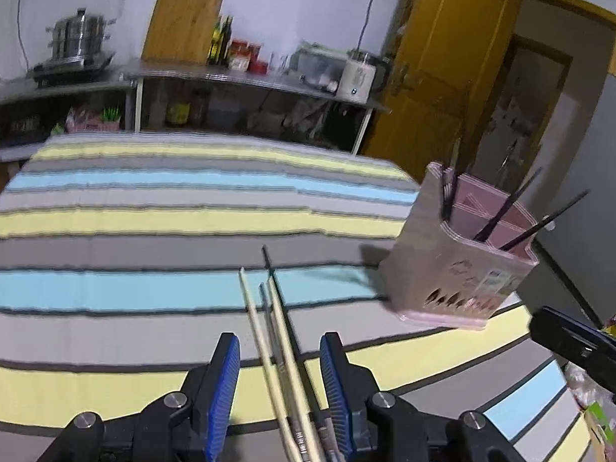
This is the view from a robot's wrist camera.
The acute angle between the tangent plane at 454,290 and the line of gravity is 1°.
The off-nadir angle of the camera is 56°.
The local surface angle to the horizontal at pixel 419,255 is 88°.
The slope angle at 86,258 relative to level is 0°.
